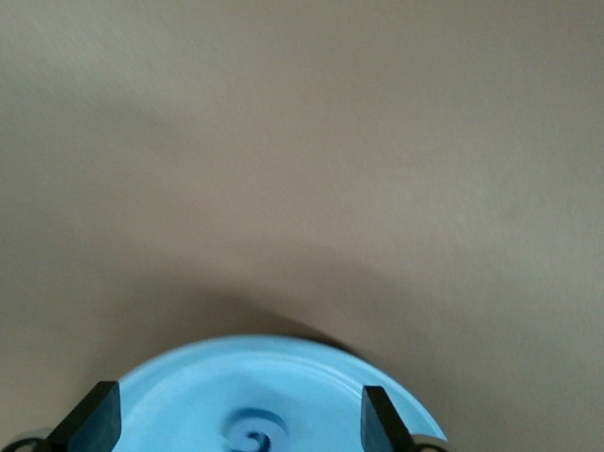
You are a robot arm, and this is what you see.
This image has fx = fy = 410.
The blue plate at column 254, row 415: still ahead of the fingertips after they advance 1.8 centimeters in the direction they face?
yes

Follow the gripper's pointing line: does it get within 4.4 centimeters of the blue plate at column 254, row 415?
yes

